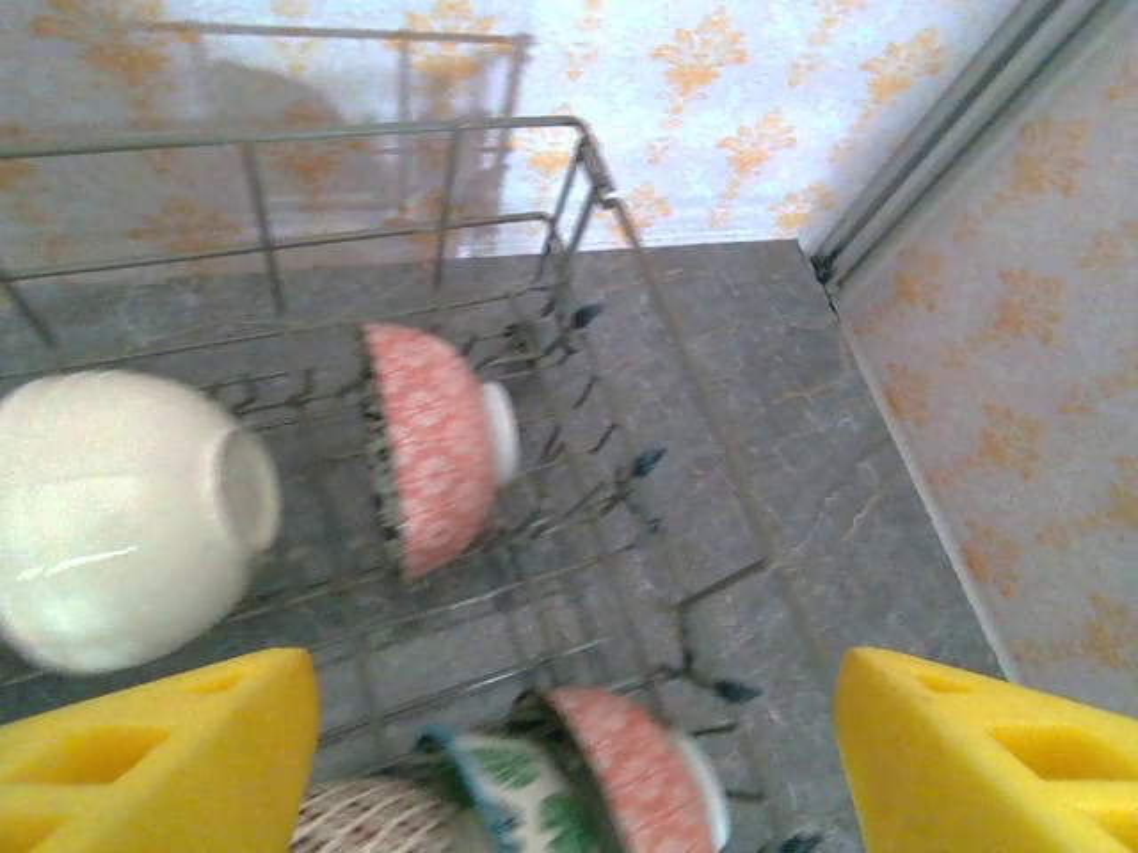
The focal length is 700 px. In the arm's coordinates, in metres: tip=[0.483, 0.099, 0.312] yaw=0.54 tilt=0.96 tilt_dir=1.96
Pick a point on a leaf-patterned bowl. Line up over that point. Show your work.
Leaf-patterned bowl: at (523, 798)
Going straight down, the gripper lands at: (478, 746)
Offset right in the picture ≈ 0.015 m
Offset up in the picture ≈ -0.015 m
Picture right, in the arm's axes = (cos(yaw), sin(yaw)) = (cos(0.54), sin(0.54)) = (0.858, 0.514)
Picture up, in the arm's axes = (-sin(yaw), cos(yaw)) = (-0.514, 0.858)
Move = offset right × picture right + offset up × picture up = 0.015 × (0.858, 0.514) + (-0.015) × (-0.514, 0.858) = (0.021, -0.005) m
Goal = tip + move = (0.483, 0.099) + (0.021, -0.005) = (0.504, 0.094) m
Length of the move = √(0.021² + (-0.005)²) = 0.022 m
Lined up to begin with (within 0.02 m)? 0.022 ≥ 0.02, so no
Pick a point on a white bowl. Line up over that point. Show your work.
White bowl: at (139, 498)
Going straight down, the gripper lands at: (478, 746)
Offset right in the picture ≈ -0.118 m
Offset up in the picture ≈ 0.073 m
Picture right, in the arm's axes = (cos(yaw), sin(yaw)) = (cos(0.54), sin(0.54)) = (0.858, 0.514)
Picture up, in the arm's axes = (-sin(yaw), cos(yaw)) = (-0.514, 0.858)
Move = offset right × picture right + offset up × picture up = -0.118 × (0.858, 0.514) + 0.073 × (-0.514, 0.858) = (-0.139, 0.002) m
Goal = tip + move = (0.483, 0.099) + (-0.139, 0.002) = (0.344, 0.101) m
Length of the move = √((-0.139)² + 0.002²) = 0.139 m
Lined up to begin with (within 0.02 m)? 0.139 ≥ 0.02, so no
